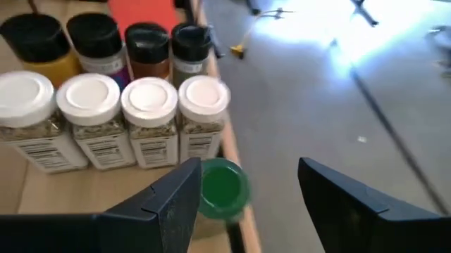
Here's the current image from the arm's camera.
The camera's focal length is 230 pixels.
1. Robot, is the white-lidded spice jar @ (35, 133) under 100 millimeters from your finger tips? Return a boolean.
False
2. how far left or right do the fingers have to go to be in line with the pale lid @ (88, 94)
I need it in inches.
4.8 inches left.
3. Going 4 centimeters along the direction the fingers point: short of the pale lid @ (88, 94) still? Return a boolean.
True
